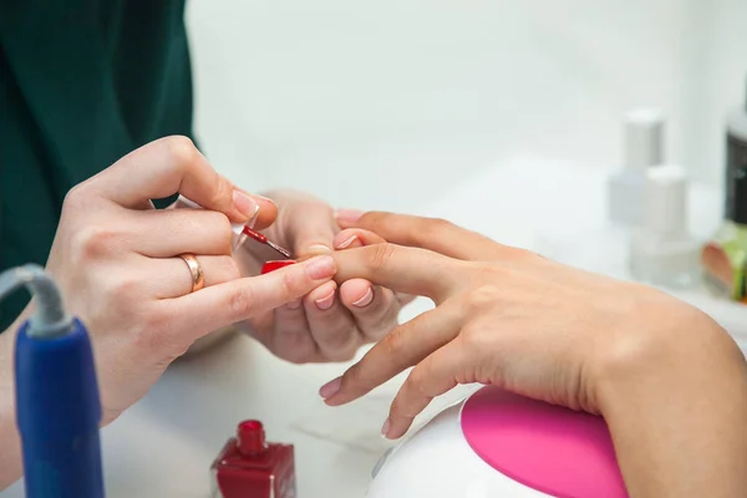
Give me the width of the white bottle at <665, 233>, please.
3.1 cm

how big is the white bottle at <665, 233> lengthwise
6.8 cm

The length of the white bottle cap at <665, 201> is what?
4.0 cm

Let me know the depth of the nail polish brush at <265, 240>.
64.8 cm

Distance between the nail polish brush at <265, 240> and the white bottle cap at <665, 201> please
27.3 cm

